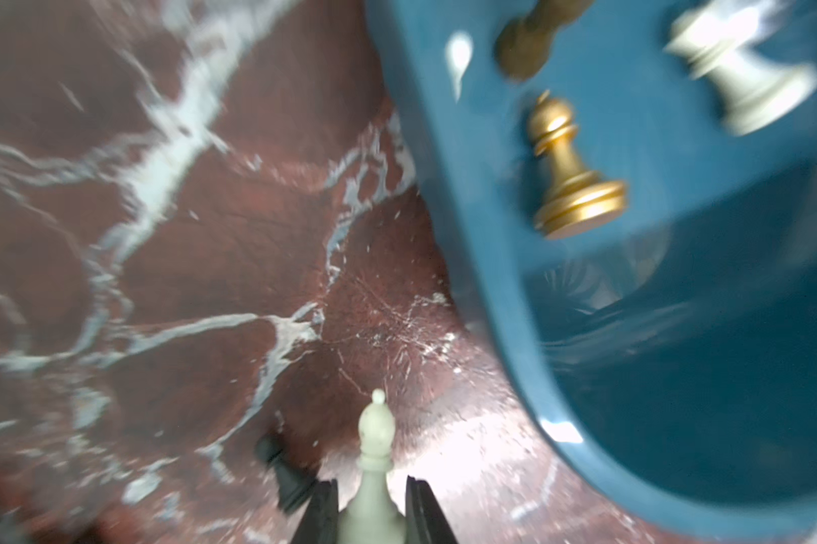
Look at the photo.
Is 2 cm more than the distance from the fingertips to the bishop?
a. No
b. Yes
-> b
